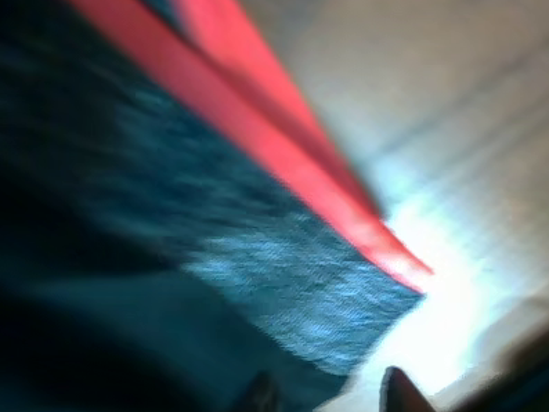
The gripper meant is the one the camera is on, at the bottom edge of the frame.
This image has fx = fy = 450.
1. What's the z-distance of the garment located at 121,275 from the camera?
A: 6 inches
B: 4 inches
A
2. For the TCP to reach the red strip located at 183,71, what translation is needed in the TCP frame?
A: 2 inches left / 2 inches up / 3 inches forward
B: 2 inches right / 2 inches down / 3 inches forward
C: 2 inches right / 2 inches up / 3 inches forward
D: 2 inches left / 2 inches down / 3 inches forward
A
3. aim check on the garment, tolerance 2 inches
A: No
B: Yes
A
